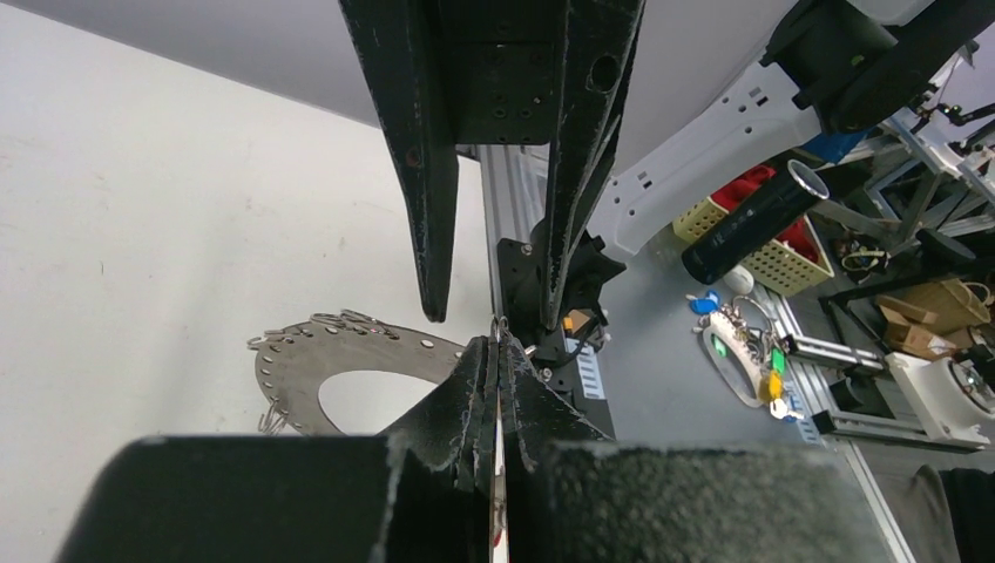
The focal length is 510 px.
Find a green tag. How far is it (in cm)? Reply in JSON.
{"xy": [778, 364], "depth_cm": 74.7}
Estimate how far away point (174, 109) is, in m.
0.512
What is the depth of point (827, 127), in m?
0.372
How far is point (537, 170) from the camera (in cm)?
75.3
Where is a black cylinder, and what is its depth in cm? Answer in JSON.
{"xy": [792, 190], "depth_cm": 66.4}
